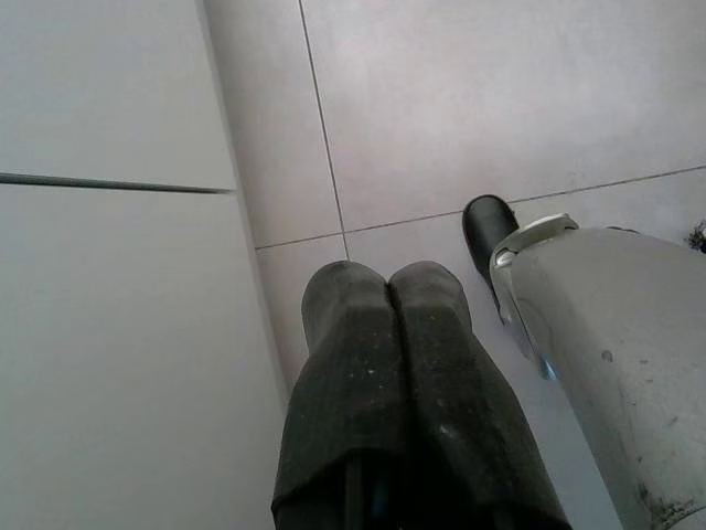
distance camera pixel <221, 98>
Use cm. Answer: About 62.8 cm.
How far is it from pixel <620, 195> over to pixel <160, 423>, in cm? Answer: About 59.9 cm.
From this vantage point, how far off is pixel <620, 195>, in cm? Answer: About 58.3 cm.
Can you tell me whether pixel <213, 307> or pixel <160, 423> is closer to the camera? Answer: Pixel <160, 423>.
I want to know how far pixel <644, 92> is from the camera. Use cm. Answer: About 56.2 cm.
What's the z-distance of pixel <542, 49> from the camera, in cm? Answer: About 57.6 cm.
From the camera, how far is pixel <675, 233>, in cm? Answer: About 57.6 cm.
